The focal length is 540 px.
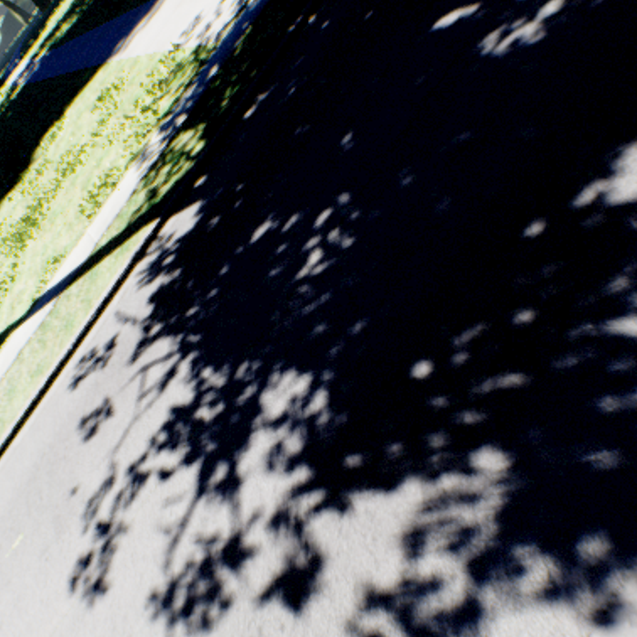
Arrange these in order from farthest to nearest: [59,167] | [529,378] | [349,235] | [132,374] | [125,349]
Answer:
1. [59,167]
2. [125,349]
3. [132,374]
4. [349,235]
5. [529,378]

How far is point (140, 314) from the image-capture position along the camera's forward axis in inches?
326

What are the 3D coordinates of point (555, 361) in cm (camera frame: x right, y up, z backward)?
(160, -29, -370)

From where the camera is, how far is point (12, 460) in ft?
29.0

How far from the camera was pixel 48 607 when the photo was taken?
615 cm

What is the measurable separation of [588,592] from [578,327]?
5.37 ft

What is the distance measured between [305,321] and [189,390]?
1811 mm

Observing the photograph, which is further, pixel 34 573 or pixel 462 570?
pixel 34 573

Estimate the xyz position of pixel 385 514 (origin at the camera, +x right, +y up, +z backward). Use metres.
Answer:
(0.48, -1.44, -3.97)

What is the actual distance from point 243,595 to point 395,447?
5.89 feet

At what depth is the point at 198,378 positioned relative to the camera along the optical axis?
6390mm

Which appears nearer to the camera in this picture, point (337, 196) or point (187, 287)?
point (337, 196)

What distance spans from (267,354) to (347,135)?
119 inches

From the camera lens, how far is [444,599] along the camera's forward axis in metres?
3.43

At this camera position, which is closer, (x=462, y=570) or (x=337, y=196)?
(x=462, y=570)

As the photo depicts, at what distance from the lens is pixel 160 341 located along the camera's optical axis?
7.43 m

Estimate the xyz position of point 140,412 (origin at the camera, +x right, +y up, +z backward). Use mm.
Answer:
(-2299, -1201, -6883)

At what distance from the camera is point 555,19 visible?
5.32m

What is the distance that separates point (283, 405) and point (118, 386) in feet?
11.4

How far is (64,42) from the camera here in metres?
35.5

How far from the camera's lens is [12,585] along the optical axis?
6908 millimetres

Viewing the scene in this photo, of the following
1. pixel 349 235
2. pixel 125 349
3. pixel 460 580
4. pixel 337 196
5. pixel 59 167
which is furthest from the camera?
pixel 59 167

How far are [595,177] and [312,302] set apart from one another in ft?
9.17
